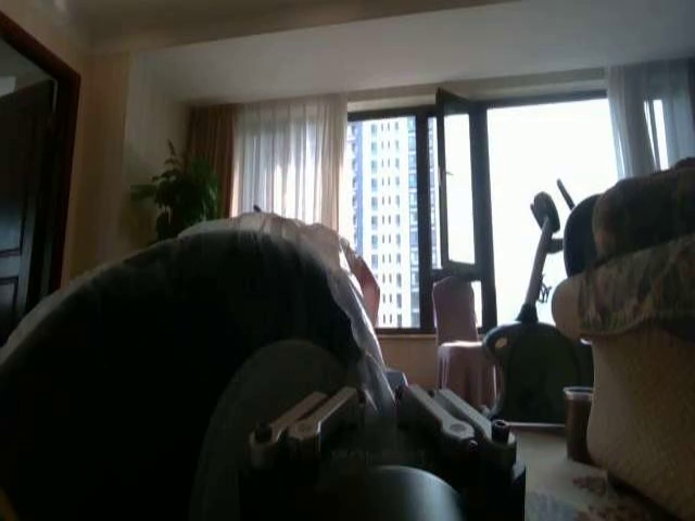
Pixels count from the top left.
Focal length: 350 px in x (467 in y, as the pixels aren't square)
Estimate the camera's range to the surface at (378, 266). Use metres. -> Around 3.499 m.
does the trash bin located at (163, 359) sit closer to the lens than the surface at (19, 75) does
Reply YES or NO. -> YES.
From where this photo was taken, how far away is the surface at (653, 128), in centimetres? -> About 323.6 cm.
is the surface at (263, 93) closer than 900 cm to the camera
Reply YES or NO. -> YES.
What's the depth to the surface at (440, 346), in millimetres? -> 3053 mm, roughly.
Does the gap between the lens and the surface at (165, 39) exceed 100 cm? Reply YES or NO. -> YES.
